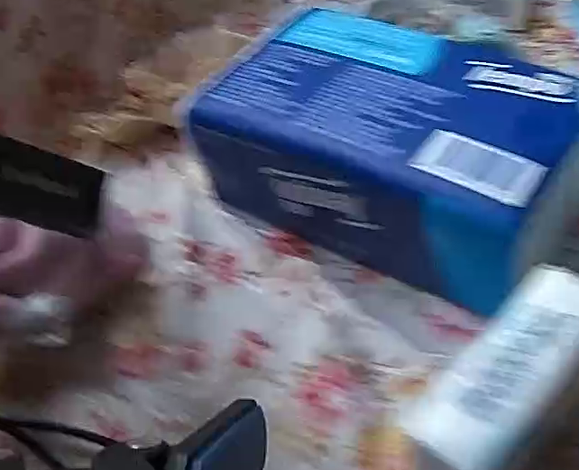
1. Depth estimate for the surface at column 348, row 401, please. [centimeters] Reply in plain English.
The distance between the lens and the surface at column 348, row 401 is 23.2 centimeters.
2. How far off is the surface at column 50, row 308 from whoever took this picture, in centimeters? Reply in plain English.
From the viewpoint of this photo, the surface at column 50, row 308 is 23.8 centimeters away.
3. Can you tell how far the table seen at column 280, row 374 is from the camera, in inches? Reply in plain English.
The table seen at column 280, row 374 has a depth from the camera of 9.7 inches.
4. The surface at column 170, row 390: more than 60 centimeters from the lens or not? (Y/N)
N
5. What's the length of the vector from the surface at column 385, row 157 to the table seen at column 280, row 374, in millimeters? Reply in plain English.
Measured in 3D, the distance from the surface at column 385, row 157 to the table seen at column 280, row 374 is 88 millimeters.
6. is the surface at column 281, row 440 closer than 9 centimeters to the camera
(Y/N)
N
